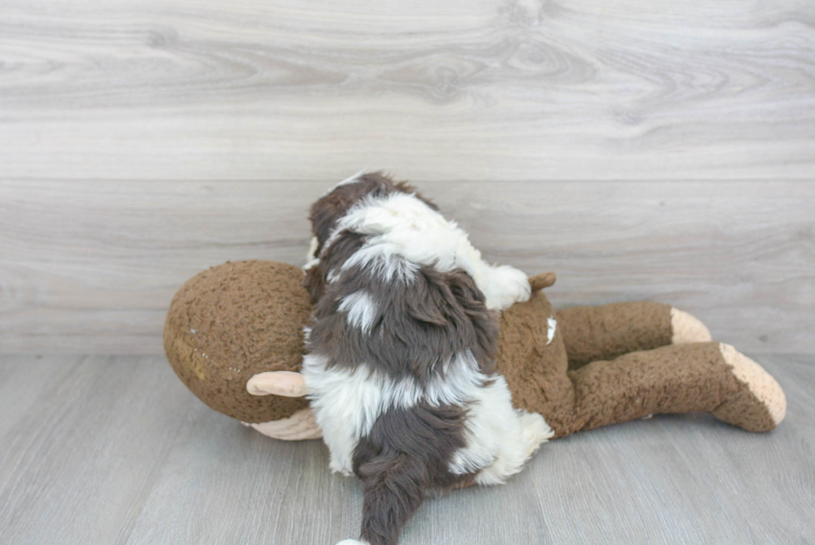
Along the camera's viewing axis, the plush toy leg at column 679, row 388 is 697 mm out.
In this image, the depth of the stuffed animal is roughly 702 mm.
The actual distance between the stuffed animal at column 534, row 356 and the plush toy leg at column 679, row 388 is close to 136 mm.
